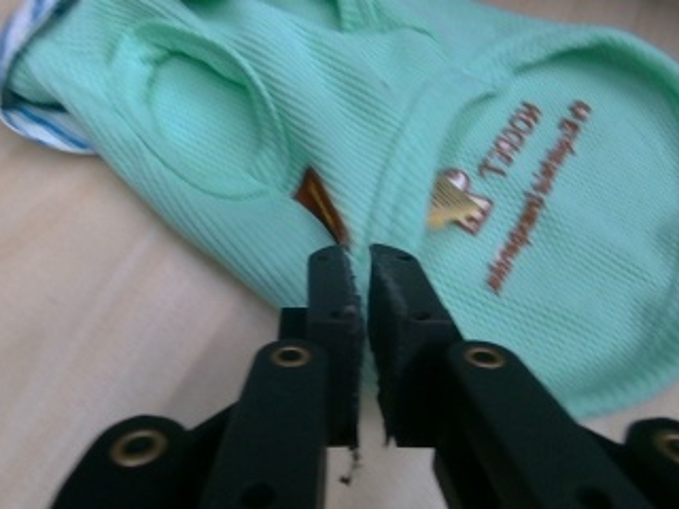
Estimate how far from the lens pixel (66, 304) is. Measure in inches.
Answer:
Maybe 5.5 in.
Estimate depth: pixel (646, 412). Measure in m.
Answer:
Somewhere near 0.133 m.
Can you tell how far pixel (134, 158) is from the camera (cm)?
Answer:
About 14.3 cm from the camera.
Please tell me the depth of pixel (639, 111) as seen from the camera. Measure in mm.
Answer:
184 mm, roughly.
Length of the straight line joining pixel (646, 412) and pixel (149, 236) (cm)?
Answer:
My estimate is 15.9 cm.
